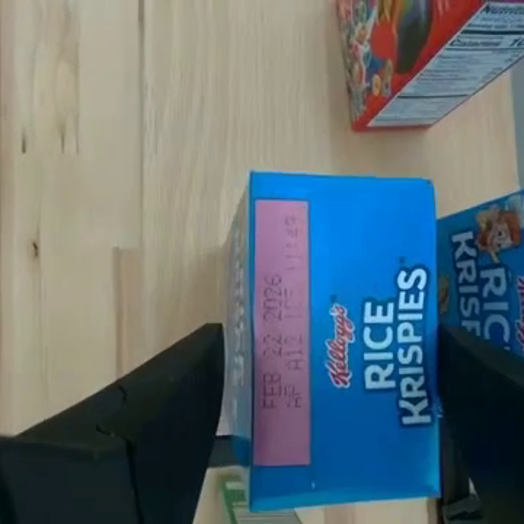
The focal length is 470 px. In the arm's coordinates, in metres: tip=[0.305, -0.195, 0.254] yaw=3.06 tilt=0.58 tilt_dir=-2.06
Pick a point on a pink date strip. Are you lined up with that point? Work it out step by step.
Pink date strip: at (280, 216)
Spot straight below the gripper: (331, 345)
Gap right in the image ≈ -0.015 m
Gap up in the image ≈ 0.027 m
Image right, in the arm's axes = (cos(yaw), sin(yaw)) = (cos(3.06), sin(3.06)) = (-0.997, 0.082)
Image up, in the arm's axes = (-sin(yaw), cos(yaw)) = (-0.082, -0.997)
Move = gap right × image right + gap up × image up = -0.015 × (-0.997, 0.082) + 0.027 × (-0.082, -0.997) = (0.013, -0.028) m
Target = tip + move = (0.305, -0.195) + (0.013, -0.028) = (0.318, -0.223) m
Length of the move = √(0.013² + (-0.028)²) = 0.031 m
Lined up (within 0.02 m)? 0.031 ≥ 0.02, so no
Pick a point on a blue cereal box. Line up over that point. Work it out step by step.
Blue cereal box: at (332, 246)
Spot straight below the gripper: (331, 345)
Gap right in the image ≈ -0.004 m
Gap up in the image ≈ 0.021 m
Image right, in the arm's axes = (cos(yaw), sin(yaw)) = (cos(3.06), sin(3.06)) = (-0.997, 0.082)
Image up, in the arm's axes = (-sin(yaw), cos(yaw)) = (-0.082, -0.997)
Move = gap right × image right + gap up × image up = -0.004 × (-0.997, 0.082) + 0.021 × (-0.082, -0.997) = (0.002, -0.021) m
Target = tip + move = (0.305, -0.195) + (0.002, -0.021) = (0.307, -0.216) m
Length of the move = √(0.002² + (-0.021)²) = 0.021 m
Already lined up (within 0.02 m)? 0.021 ≥ 0.02, so no
